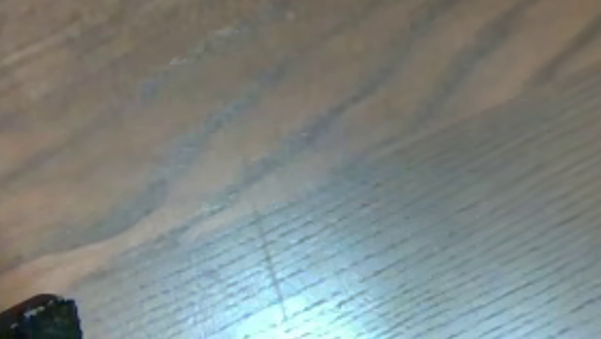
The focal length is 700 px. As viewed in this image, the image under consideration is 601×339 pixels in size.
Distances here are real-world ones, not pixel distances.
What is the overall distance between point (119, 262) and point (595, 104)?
19.0 cm

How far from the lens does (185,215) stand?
0.275m

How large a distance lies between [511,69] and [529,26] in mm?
17

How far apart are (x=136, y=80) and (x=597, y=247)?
184mm

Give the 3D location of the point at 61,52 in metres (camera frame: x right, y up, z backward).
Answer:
(-0.085, 0.043, -0.264)

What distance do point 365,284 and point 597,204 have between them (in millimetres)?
94

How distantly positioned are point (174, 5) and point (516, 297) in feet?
0.553

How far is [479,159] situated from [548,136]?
0.088ft

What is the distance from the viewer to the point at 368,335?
0.916ft

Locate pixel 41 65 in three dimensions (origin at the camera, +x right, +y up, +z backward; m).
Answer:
(-0.093, 0.039, -0.266)

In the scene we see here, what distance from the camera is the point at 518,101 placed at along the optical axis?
246 millimetres

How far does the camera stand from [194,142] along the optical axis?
267mm

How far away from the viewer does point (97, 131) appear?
27.0 centimetres

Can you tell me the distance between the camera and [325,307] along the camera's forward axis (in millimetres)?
278

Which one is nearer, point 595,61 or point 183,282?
point 595,61

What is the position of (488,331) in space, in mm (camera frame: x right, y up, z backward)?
(74, -64, -272)

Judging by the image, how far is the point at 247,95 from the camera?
25.9cm

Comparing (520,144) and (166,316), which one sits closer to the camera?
(520,144)

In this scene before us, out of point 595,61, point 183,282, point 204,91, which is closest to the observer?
point 595,61

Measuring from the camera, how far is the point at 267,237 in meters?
0.273

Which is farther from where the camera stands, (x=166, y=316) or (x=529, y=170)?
(x=166, y=316)

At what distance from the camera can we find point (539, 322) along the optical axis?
268mm

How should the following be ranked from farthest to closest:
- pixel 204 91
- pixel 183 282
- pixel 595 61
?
pixel 183 282
pixel 204 91
pixel 595 61
